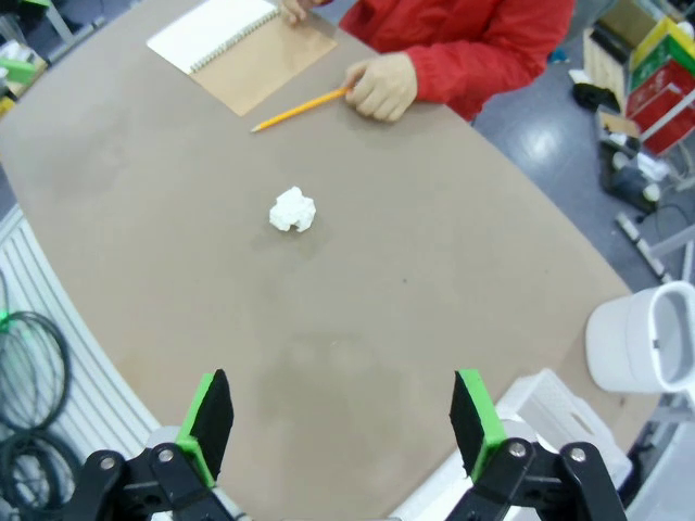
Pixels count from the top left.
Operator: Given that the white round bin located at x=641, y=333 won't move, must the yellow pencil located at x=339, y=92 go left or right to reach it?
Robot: Right
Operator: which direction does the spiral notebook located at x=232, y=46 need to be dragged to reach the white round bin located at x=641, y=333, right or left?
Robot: Right
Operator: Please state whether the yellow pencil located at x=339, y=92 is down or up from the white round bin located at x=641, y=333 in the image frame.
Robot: Up
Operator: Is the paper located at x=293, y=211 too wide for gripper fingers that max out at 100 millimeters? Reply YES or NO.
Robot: NO
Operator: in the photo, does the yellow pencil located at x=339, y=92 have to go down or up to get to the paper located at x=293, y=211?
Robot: Down
